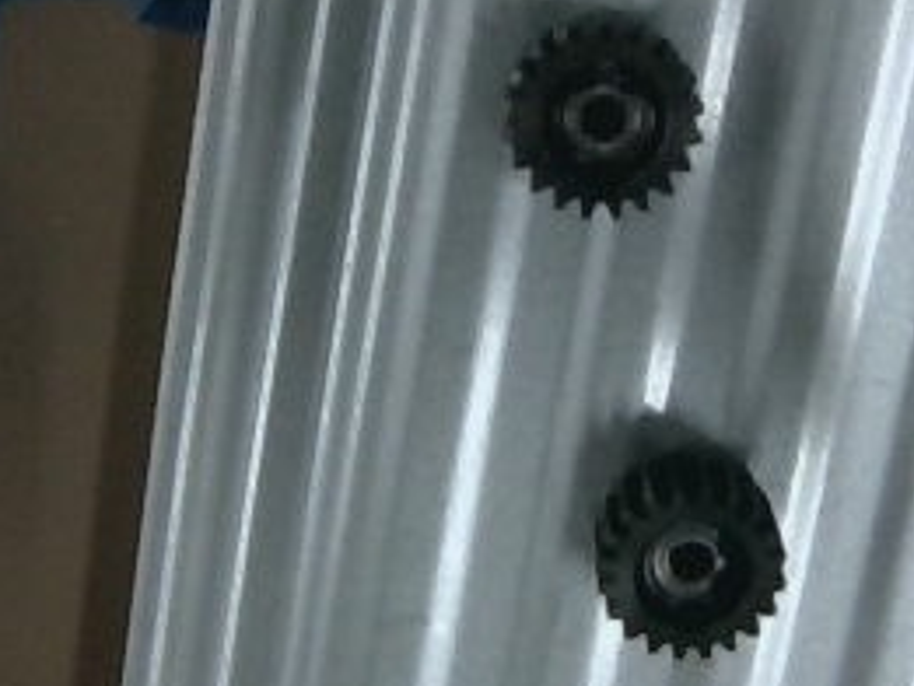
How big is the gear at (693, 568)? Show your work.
Physical size ≈ 2.2 cm
Edge pixels: (651, 463), (725, 648)
Size in pixels = √((725 - 651)² + (648 - 463)²) = 199 px
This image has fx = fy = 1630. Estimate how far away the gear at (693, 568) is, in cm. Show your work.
Depth = focal length × physical size / size in pixels = 1630 × 2.2 / 199 = 18.0 cm
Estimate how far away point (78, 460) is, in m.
0.194
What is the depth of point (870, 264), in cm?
18.9
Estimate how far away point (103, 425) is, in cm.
19.3
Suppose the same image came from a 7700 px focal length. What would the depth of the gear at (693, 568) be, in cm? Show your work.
Depth = focal length × physical size / size in pixels = 7700 × 2.2 / 199 = 85.1 cm
